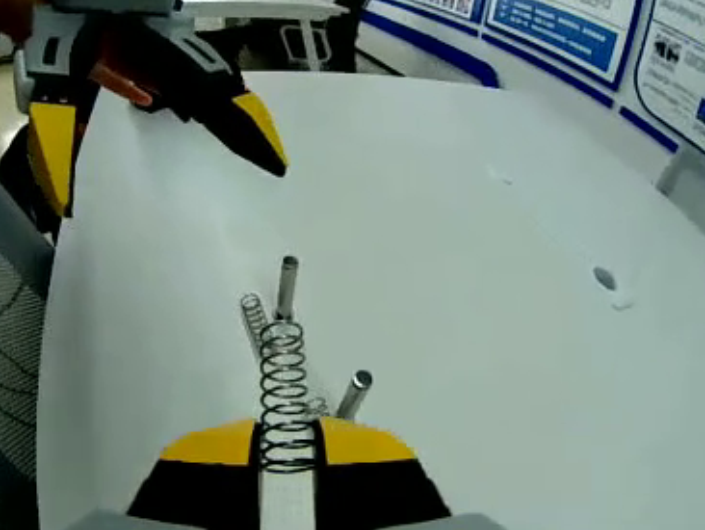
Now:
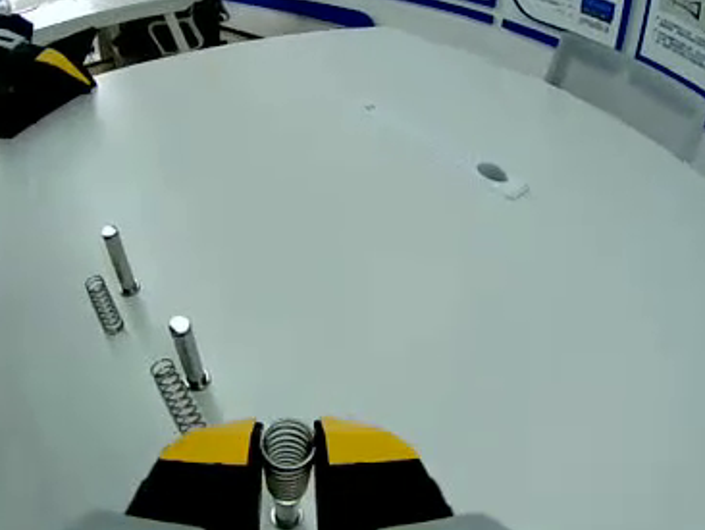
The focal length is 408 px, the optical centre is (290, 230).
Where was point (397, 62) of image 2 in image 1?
[531, 137]
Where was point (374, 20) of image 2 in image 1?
[499, 76]
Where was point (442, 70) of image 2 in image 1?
[569, 155]
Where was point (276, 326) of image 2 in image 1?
[418, 384]
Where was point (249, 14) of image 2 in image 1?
[378, 39]
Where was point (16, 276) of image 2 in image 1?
[159, 267]
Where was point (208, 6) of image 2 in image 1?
[345, 23]
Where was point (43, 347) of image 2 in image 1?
[186, 351]
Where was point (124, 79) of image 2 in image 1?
[273, 86]
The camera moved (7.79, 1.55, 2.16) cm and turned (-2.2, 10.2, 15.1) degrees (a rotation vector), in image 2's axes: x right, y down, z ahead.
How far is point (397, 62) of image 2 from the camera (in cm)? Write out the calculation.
Same point in image 1: (531, 137)
Lens distortion: too large to triangulate
Estimated depth ≈ 78.1 cm
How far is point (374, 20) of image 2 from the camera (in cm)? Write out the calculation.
Same point in image 1: (499, 76)
Lens distortion: too large to triangulate
Estimated depth ≈ 254.7 cm
